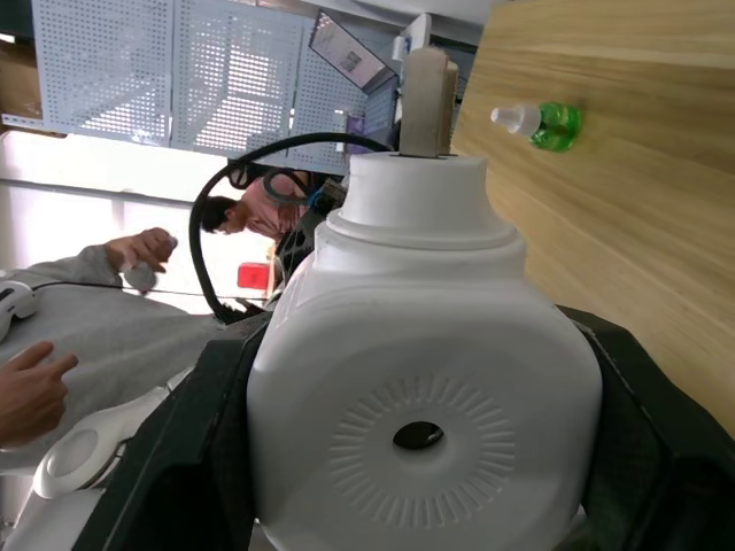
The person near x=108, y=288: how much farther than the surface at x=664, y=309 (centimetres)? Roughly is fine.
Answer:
Approximately 56 centimeters
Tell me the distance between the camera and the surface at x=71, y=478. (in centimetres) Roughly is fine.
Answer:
Approximately 34 centimeters
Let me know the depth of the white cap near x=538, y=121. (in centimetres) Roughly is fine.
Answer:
Approximately 40 centimeters
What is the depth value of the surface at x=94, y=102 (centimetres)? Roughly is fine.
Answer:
Approximately 126 centimeters
